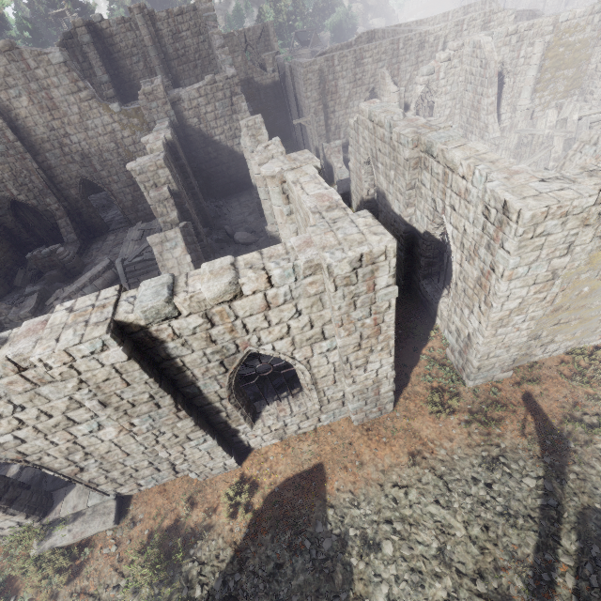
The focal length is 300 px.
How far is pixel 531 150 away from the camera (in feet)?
59.2

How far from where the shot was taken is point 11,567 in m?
8.45

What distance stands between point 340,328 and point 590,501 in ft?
23.3

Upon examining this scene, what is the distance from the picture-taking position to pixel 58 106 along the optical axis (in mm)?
18109

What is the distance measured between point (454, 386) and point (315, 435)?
466 centimetres

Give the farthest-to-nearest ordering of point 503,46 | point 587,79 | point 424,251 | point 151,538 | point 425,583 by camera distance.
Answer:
1. point 587,79
2. point 503,46
3. point 424,251
4. point 151,538
5. point 425,583

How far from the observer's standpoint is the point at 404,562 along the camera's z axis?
267 inches

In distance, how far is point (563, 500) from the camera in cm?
698

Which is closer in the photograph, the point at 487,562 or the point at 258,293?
the point at 258,293

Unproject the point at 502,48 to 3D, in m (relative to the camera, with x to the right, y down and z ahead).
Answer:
(13.66, -17.02, 20.28)

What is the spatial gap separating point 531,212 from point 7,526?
49.5 ft

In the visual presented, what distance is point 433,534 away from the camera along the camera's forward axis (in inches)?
277

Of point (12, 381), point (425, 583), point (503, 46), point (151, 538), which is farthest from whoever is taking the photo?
point (503, 46)

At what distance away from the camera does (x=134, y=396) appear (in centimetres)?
593

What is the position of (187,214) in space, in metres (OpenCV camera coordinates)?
(-5.24, -3.98, 13.91)

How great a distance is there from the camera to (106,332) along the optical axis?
4.84m

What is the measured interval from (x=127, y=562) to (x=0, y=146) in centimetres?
2358

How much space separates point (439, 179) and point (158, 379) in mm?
8834

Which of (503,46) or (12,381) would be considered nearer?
(12,381)

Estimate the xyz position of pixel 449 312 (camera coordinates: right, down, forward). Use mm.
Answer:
(5011, 395, 10117)

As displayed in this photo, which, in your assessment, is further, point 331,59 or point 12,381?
point 331,59

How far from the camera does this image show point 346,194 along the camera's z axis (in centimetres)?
1955

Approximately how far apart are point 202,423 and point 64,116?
21.8 metres
